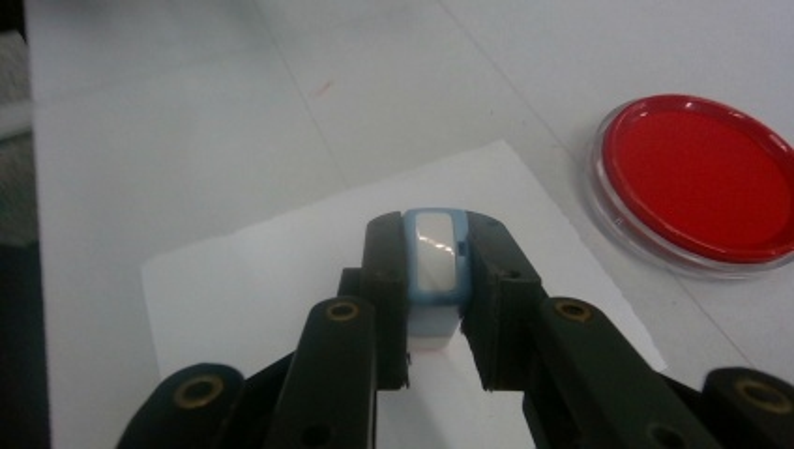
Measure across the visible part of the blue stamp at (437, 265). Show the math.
Real size ~ 3.1 cm
Edge pixels: (435, 207), (441, 336)
Apparent size = sqrt((441 - 435)**2 + (336 - 207)**2) = 129 px
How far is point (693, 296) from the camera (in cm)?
14.2
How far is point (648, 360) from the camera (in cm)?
13.0
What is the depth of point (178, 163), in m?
0.160
